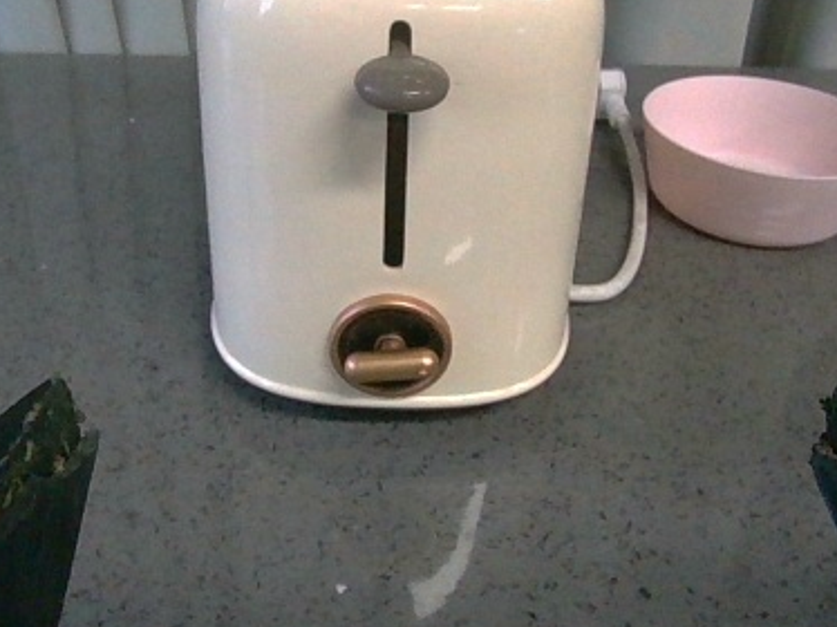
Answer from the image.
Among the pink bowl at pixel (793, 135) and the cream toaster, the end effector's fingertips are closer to the cream toaster.
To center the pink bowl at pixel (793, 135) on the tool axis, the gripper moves 220 mm to the right and 133 mm down.
